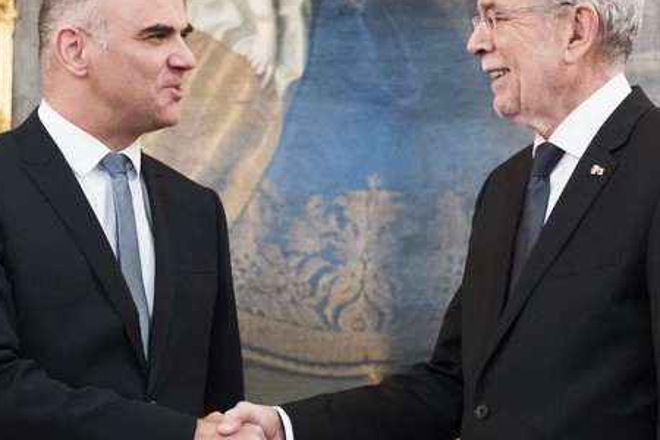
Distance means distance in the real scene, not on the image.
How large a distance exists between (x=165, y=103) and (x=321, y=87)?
1854mm

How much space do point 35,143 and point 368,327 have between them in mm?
2085

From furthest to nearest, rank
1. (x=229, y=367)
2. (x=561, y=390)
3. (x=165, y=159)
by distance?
1. (x=165, y=159)
2. (x=229, y=367)
3. (x=561, y=390)

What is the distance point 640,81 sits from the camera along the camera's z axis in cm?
462

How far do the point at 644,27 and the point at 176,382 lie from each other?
2.63 m

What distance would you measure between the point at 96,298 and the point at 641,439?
1.00 metres

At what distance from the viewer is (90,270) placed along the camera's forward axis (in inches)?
99.9

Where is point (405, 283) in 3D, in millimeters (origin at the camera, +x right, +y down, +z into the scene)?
(250, 210, 4578)

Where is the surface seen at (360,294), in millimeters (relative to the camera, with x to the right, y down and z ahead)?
(99, 244, 4574)

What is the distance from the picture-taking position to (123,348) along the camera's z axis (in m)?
2.56

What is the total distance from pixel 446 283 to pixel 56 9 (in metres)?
2.09

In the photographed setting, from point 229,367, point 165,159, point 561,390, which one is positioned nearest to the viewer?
point 561,390

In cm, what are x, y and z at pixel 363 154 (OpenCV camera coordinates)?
(11, -22, 460)

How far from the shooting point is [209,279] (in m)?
2.77

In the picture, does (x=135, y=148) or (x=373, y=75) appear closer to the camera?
(x=135, y=148)

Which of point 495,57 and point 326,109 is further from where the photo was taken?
point 326,109

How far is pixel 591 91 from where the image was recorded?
268 centimetres

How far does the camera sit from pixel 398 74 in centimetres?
463

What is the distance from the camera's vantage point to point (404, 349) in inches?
180

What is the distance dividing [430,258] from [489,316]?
1970mm

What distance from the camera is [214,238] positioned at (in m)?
2.86

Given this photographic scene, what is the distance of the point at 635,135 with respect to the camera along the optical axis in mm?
2558

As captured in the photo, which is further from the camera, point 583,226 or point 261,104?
point 261,104
